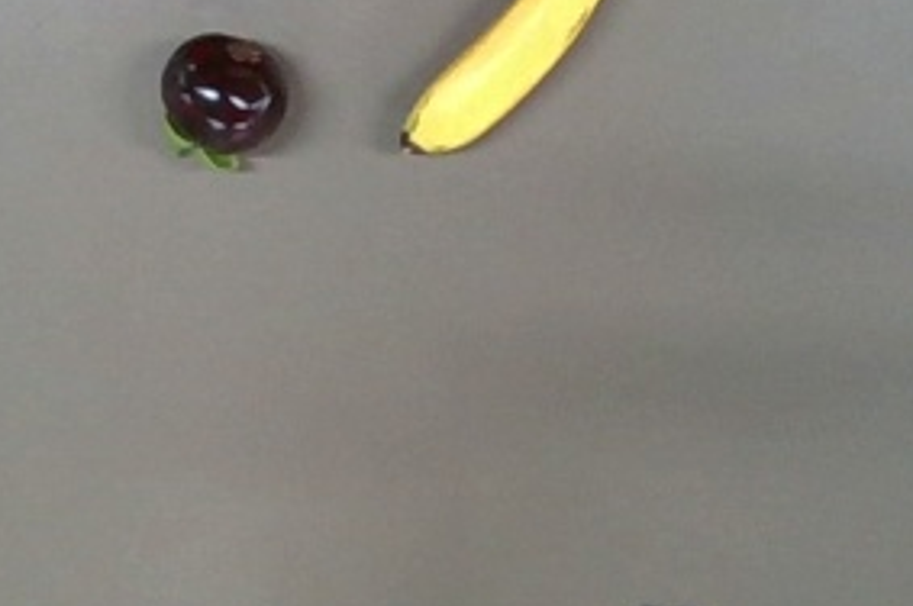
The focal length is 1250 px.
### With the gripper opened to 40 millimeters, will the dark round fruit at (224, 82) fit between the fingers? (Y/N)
N

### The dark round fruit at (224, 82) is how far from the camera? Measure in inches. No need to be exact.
About 23 inches from the camera.

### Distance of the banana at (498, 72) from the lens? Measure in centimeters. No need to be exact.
It's about 60 centimeters away.

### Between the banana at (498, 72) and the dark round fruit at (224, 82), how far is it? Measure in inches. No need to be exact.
Estimated: 5 inches.

